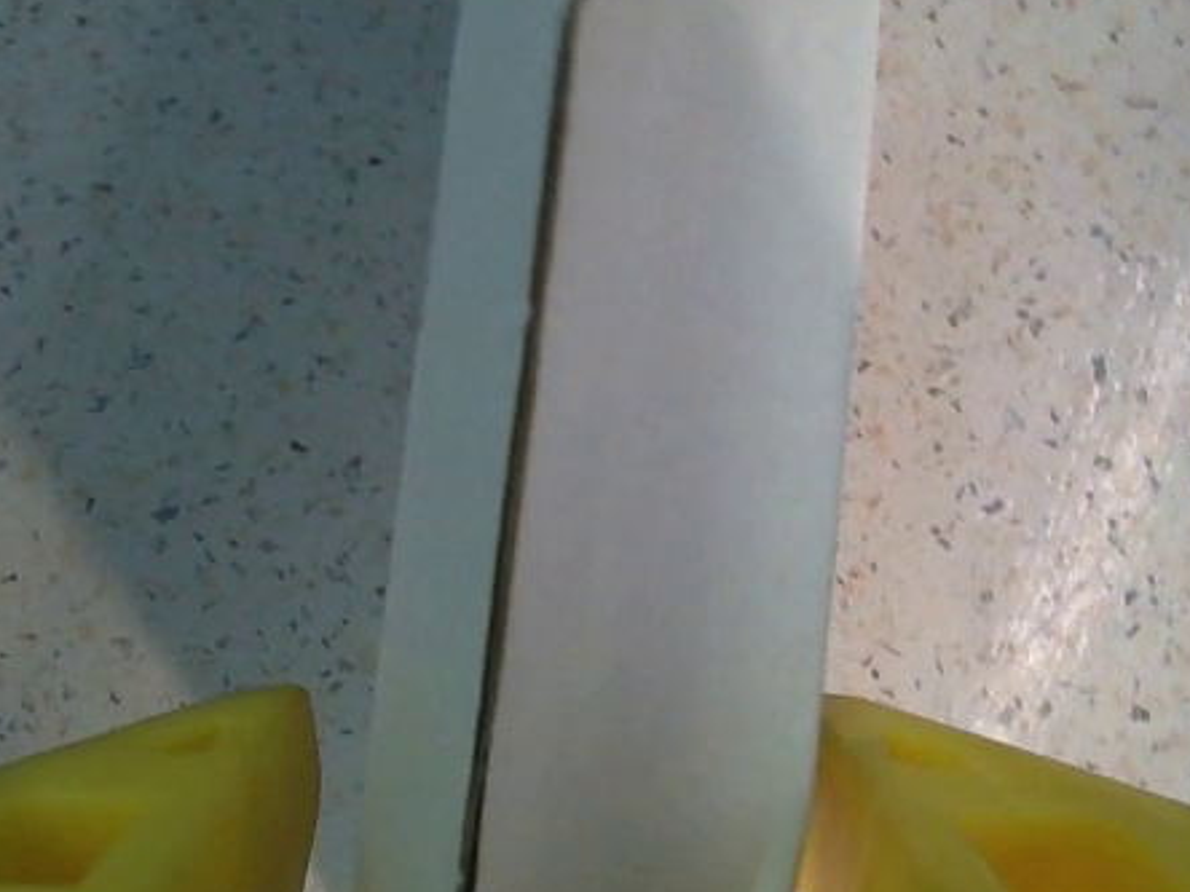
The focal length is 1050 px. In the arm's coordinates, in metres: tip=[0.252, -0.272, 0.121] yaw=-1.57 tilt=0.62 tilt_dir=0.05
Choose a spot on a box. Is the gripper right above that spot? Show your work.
Box: pixel (668, 395)
Where the gripper would land: (550, 751)
Gap right in the picture ≈ 0.009 m
Gap up in the picture ≈ 0.028 m
Picture right, in the arm's axes = (cos(yaw), sin(yaw)) = (cos(-1.57), sin(-1.57)) = (0.001, -1.000)
Picture up, in the arm's axes = (-sin(yaw), cos(yaw)) = (1.000, 0.001)
Move = gap right × picture right + gap up × picture up = 0.009 × (0.001, -1.000) + 0.028 × (1.000, 0.001) = (0.028, -0.009) m
Target = tip + move = (0.252, -0.272) + (0.028, -0.009) = (0.280, -0.281) m
Distance to move = √(0.028² + (-0.009)²) = 0.029 m
Lined up (within 0.02 m)? 0.029 ≥ 0.02, so no
